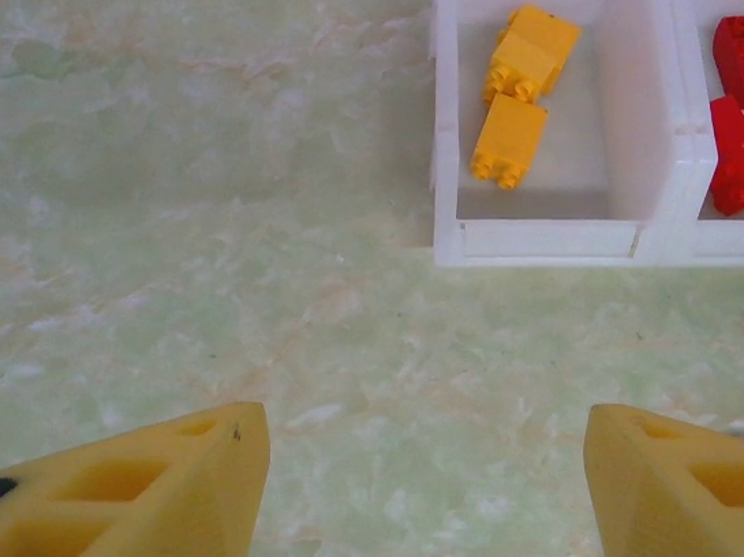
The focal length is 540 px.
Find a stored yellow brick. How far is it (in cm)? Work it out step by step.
Position in the image: (509, 137)
Edges: (494, 179), (522, 102)
Size in pixels = sqrt((522 - 494)**2 + (179 - 102)**2) = 82 px
Real size ~ 4.6 cm
Distance from the camera = focal length * real size / size in pixels = 540 * 4.6 / 82 = 30.3 cm
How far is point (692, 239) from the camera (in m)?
0.276
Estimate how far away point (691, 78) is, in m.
0.262
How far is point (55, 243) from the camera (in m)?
0.306
